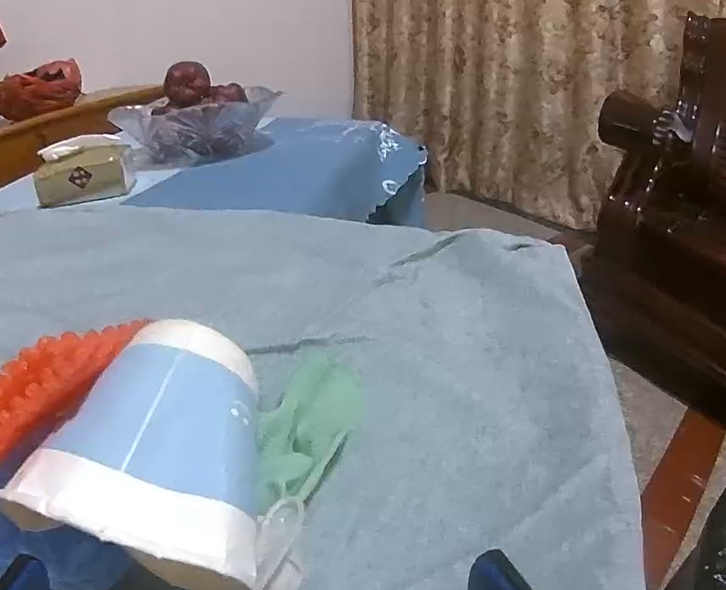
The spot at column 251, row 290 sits 35.8 cm from the camera.
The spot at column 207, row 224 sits 47.2 cm from the camera.
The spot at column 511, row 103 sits 207.2 cm from the camera.
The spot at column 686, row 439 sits 98.5 cm from the camera.
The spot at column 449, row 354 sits 29.1 cm from the camera.
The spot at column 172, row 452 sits 12.9 cm from the camera.
